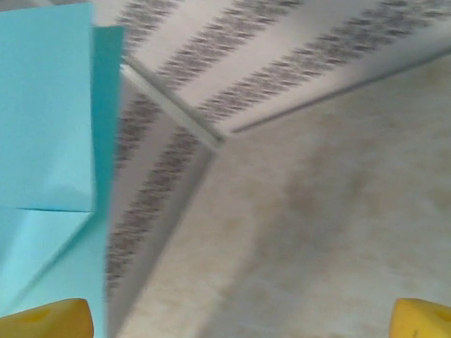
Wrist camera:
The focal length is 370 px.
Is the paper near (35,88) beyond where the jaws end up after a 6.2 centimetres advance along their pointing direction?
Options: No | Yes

Yes

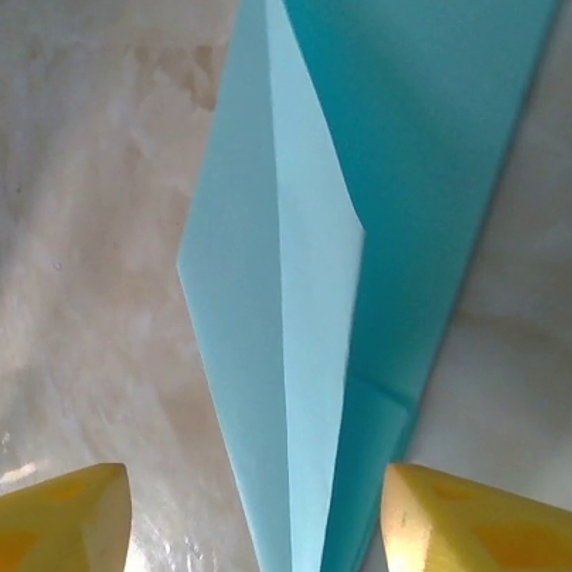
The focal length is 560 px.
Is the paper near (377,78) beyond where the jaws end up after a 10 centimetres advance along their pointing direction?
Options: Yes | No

No

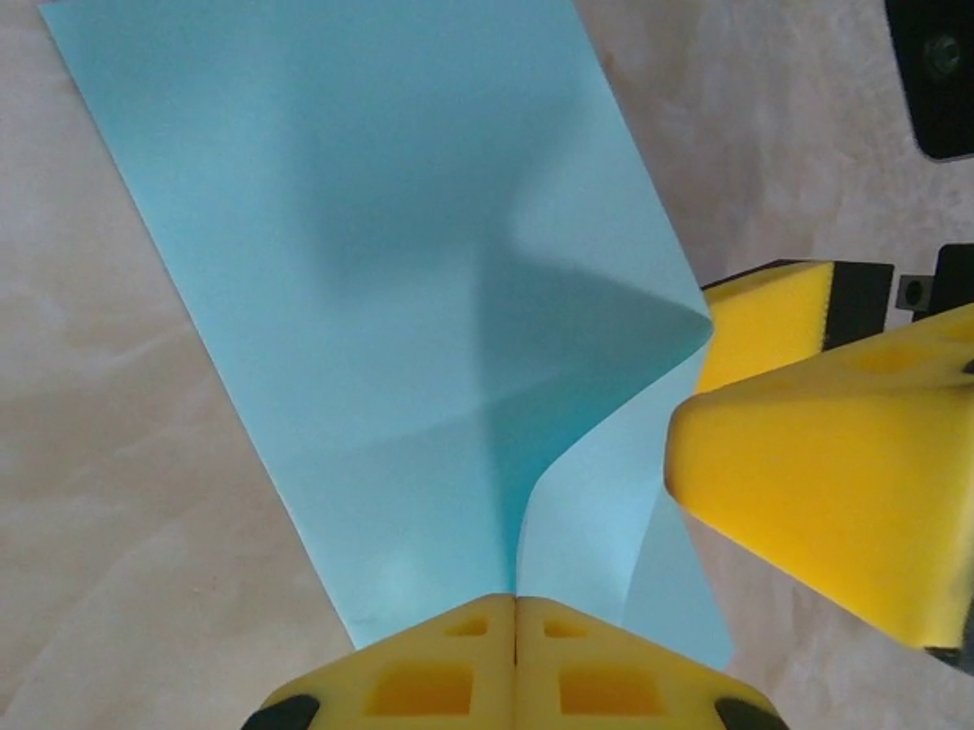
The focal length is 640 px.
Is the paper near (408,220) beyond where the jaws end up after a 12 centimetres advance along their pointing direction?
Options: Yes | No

No

